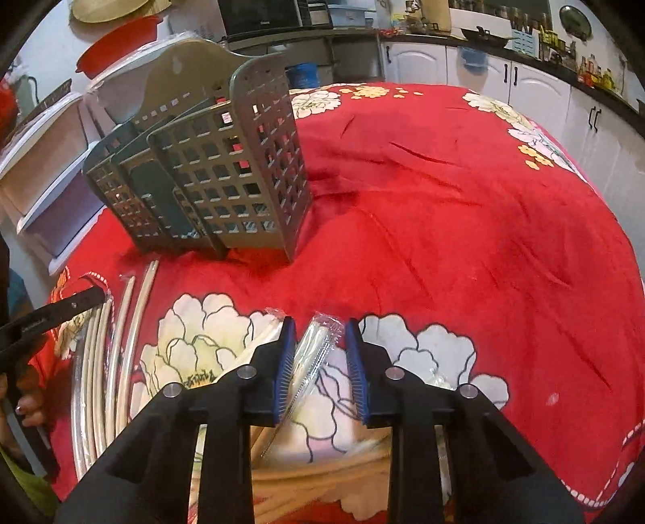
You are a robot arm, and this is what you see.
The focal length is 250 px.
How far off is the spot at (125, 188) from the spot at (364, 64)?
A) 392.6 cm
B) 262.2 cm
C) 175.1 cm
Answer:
C) 175.1 cm
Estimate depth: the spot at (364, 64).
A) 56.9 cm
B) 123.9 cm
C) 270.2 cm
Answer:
B) 123.9 cm
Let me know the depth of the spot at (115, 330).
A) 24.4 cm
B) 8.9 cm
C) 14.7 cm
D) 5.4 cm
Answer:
C) 14.7 cm
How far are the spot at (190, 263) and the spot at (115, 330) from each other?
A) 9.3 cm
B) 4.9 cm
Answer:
A) 9.3 cm
